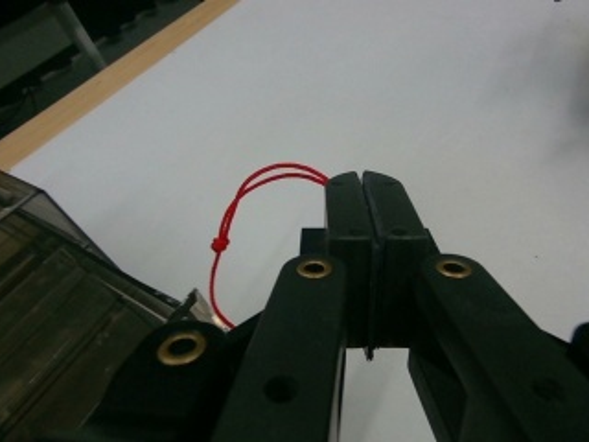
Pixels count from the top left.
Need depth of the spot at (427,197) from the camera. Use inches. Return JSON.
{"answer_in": 9.6}
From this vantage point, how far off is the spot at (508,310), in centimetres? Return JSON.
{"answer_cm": 6.2}
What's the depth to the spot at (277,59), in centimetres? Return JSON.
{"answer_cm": 39.9}
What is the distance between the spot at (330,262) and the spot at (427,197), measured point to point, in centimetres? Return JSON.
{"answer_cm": 18.3}
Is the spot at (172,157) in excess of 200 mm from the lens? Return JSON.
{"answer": true}
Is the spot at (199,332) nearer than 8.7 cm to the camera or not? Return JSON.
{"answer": true}
